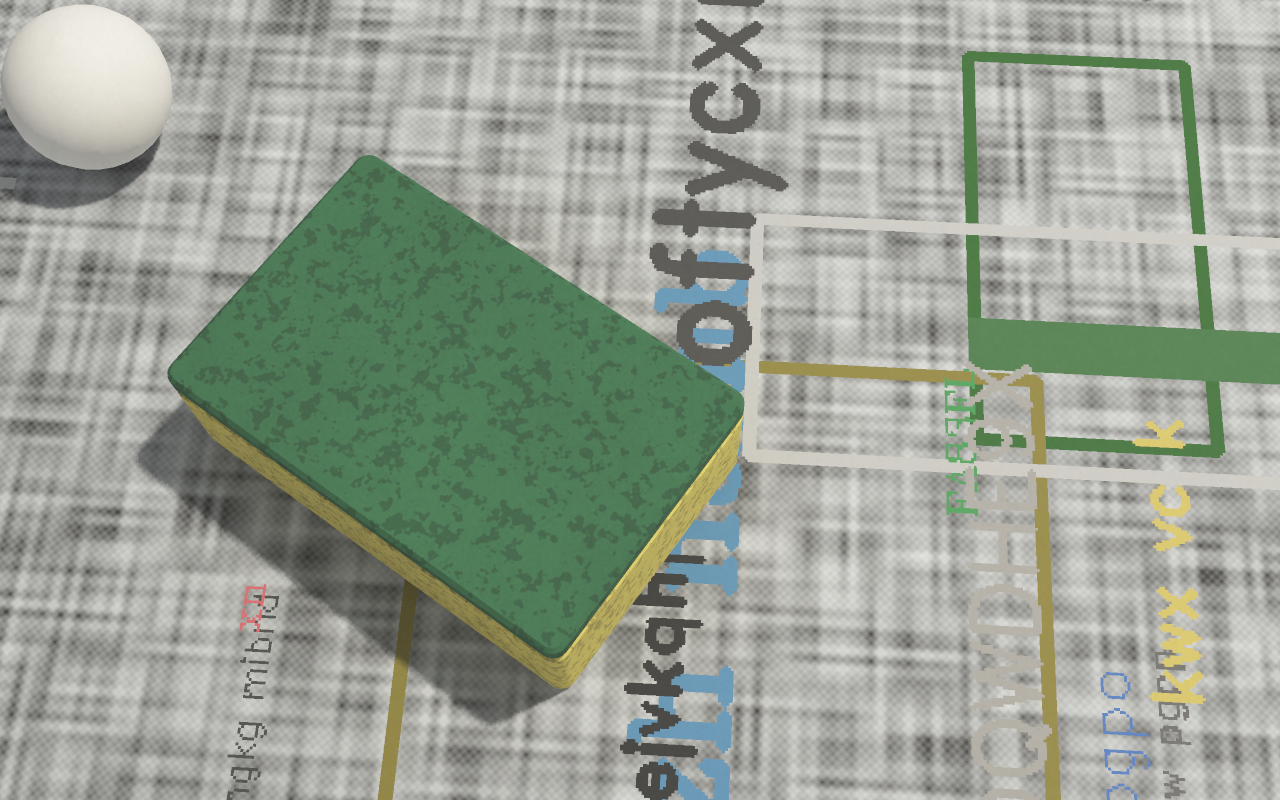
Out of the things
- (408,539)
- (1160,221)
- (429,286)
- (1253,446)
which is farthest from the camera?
(1160,221)

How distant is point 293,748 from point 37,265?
140 mm

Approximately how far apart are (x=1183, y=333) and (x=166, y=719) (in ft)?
0.832

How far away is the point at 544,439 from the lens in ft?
1.063

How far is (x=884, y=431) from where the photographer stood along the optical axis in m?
0.363

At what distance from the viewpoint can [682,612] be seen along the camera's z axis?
0.347 meters

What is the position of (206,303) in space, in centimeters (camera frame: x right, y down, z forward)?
(-10.7, -2.4, 37.8)

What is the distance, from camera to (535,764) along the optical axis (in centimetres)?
33.4

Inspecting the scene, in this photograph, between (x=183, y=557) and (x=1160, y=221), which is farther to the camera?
(x=1160, y=221)

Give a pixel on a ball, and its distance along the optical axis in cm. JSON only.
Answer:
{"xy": [86, 87], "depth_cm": 36.0}

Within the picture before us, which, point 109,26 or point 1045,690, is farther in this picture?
point 109,26

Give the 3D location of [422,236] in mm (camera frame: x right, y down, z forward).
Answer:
(-49, -37, 343)

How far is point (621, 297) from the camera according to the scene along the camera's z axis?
0.377 meters

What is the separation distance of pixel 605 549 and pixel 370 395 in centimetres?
6.1

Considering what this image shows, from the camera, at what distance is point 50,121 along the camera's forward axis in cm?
36.3

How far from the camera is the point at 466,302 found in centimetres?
33.7

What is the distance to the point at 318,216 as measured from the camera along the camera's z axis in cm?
34.5

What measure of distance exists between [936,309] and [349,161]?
15.3 cm
